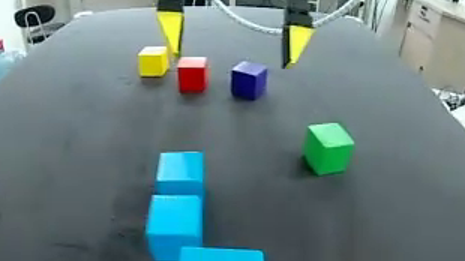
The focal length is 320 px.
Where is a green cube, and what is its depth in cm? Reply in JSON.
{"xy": [327, 150], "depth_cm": 23.5}
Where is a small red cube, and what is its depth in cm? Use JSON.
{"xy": [194, 71], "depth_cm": 33.6}
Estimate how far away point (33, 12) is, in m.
1.595
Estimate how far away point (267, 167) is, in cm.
26.1
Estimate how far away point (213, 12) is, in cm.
61.9
